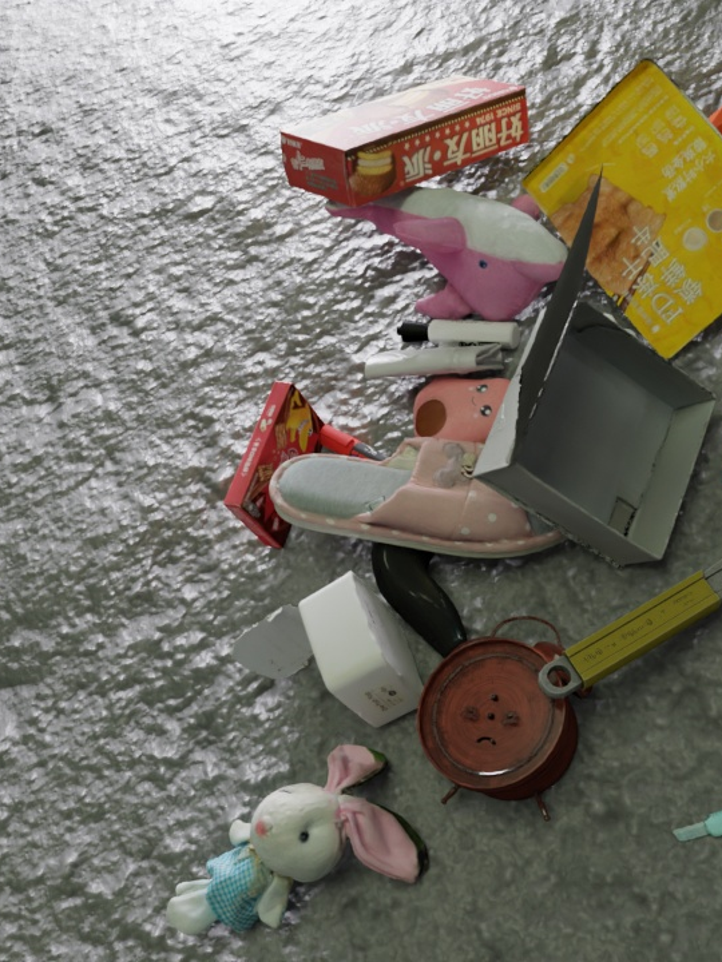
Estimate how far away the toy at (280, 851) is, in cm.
95.5
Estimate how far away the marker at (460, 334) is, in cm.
118.9
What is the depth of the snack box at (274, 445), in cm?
114.5
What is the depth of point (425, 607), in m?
1.02
